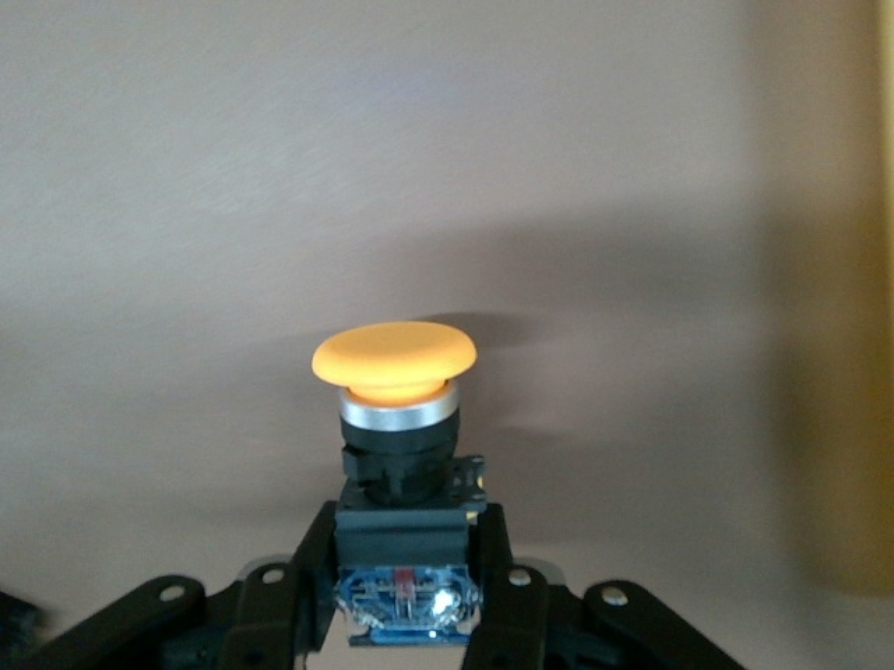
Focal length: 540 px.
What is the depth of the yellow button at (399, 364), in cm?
13.2
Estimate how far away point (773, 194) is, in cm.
15.8
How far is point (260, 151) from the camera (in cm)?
16.8
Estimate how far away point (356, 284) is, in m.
0.175
